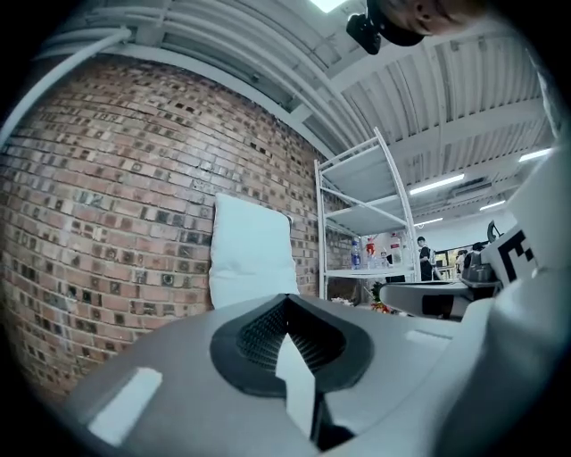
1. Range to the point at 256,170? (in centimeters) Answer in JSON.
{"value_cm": 79.1}
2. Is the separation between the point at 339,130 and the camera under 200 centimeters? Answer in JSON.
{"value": true}
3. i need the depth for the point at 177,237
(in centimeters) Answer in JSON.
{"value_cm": 45.5}
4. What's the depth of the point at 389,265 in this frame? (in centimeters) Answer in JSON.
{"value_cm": 115.5}
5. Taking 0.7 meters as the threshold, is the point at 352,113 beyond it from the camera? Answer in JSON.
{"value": true}
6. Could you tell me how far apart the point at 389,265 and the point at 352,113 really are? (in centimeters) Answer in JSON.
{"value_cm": 165.1}
